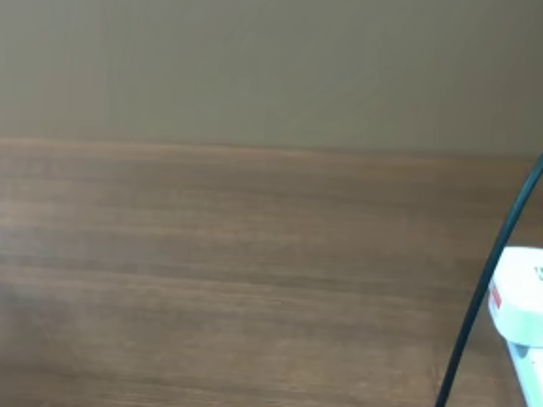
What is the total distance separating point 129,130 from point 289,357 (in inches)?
14.51

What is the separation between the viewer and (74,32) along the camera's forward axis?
23.79 inches

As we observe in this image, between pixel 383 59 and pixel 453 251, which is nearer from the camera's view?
pixel 453 251

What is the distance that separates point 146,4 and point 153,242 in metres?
0.247

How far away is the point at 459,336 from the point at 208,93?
0.359 m

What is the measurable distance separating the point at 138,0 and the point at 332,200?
26.9cm

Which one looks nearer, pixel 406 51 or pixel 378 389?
pixel 378 389

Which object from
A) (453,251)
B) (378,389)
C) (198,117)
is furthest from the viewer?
(198,117)

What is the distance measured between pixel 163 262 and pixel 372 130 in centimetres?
28.2

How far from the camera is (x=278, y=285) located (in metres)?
0.433

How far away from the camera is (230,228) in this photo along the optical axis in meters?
0.500

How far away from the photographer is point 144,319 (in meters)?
0.399

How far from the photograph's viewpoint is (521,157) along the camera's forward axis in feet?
2.055

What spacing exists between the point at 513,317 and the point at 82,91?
479mm

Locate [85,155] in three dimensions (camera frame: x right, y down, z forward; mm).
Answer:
(-189, -49, 621)

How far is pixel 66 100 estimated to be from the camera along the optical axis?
0.642 meters

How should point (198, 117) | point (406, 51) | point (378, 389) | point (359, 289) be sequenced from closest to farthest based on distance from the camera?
point (378, 389)
point (359, 289)
point (406, 51)
point (198, 117)

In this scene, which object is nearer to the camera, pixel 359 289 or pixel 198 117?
pixel 359 289

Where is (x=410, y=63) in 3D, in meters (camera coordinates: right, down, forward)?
(0.136, -0.138, 0.593)

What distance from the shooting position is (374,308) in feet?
1.353

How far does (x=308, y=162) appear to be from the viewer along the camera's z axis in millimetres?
612

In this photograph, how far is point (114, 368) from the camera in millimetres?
361

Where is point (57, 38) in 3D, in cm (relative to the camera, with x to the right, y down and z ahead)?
(-21.6, -16.7, 60.8)
